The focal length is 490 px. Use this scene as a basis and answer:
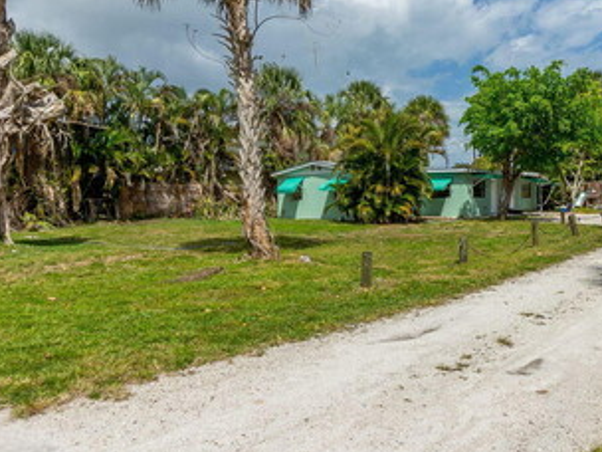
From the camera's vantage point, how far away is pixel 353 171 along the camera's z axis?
924 inches

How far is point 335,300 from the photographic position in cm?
741

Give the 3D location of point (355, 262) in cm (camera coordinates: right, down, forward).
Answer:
(131, 81, 1100)

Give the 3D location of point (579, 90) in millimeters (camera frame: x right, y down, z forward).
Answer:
(12969, -6336, 20717)

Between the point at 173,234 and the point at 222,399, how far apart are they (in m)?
16.1

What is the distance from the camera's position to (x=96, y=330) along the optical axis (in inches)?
256

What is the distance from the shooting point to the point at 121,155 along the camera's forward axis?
29.1 m

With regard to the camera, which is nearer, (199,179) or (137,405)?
(137,405)

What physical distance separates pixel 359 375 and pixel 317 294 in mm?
3333

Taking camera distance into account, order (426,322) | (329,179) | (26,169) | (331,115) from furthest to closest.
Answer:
(331,115) → (329,179) → (26,169) → (426,322)

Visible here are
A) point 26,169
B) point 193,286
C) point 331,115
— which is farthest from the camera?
point 331,115

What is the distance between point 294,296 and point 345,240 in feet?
27.9

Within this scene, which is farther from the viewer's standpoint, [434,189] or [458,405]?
[434,189]

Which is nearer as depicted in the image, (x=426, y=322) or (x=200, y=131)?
(x=426, y=322)

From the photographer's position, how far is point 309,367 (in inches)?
191

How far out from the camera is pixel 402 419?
3.61 m

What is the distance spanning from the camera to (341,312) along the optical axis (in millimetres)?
6719

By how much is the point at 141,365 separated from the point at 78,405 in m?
0.83

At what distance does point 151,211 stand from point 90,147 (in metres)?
5.26

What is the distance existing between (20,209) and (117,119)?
25.4 ft

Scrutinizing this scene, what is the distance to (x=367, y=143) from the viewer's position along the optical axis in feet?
73.9

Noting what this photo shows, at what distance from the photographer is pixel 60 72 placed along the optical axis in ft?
88.4

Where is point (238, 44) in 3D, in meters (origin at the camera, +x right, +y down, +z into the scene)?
(-1.19, -3.89, 11.02)
